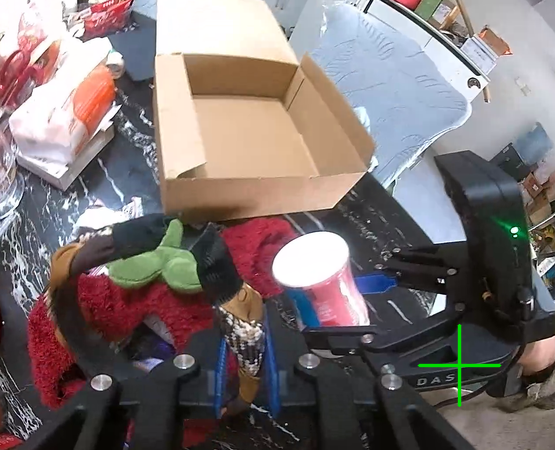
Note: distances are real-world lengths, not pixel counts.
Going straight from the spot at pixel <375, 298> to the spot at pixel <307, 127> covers 287mm.
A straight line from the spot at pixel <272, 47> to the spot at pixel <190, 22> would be 146mm long.
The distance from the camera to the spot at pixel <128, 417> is 54mm.
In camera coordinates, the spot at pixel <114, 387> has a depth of 56mm.
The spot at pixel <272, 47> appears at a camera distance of 392mm.
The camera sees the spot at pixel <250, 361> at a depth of 89mm.
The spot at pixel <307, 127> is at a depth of 429mm.
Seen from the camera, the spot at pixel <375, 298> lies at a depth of 356mm.
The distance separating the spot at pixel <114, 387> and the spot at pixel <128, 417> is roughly 10mm.
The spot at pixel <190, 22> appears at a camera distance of 336mm.
